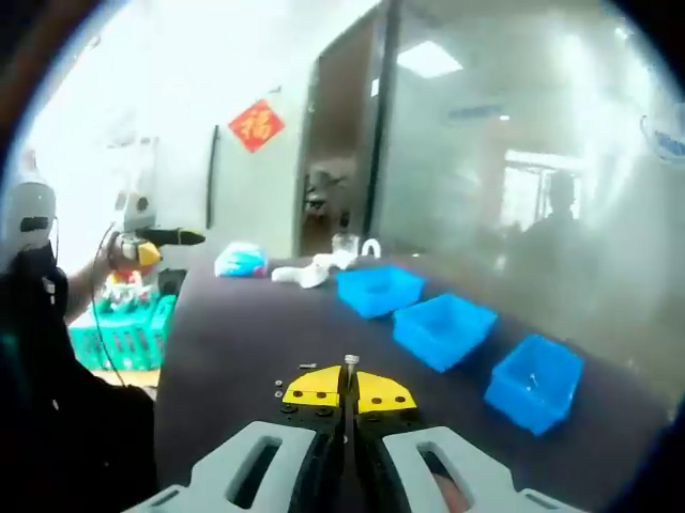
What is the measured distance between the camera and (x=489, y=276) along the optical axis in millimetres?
530

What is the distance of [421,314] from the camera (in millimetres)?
381

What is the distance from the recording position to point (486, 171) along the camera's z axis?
1.630ft

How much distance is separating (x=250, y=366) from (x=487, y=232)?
0.60 metres

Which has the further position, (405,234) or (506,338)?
(405,234)

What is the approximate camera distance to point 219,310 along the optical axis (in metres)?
0.37

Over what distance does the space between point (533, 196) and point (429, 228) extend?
1.163ft

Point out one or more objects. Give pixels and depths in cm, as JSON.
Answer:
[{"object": "table", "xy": [236, 331], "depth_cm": 32.2}]

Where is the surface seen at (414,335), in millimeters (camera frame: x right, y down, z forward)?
(88, 105, 318)

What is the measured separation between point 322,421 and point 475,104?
0.75 m

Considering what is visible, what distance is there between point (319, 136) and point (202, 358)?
63.63 inches

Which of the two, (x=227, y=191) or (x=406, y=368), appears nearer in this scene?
(x=406, y=368)

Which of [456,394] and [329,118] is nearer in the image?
[456,394]

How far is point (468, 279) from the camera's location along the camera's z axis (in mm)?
591

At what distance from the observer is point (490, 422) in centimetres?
18.4

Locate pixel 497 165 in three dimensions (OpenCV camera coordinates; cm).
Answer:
(36.8, -25.8, 46.6)

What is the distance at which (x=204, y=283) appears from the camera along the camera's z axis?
18.28 inches

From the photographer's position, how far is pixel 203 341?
27.9 centimetres
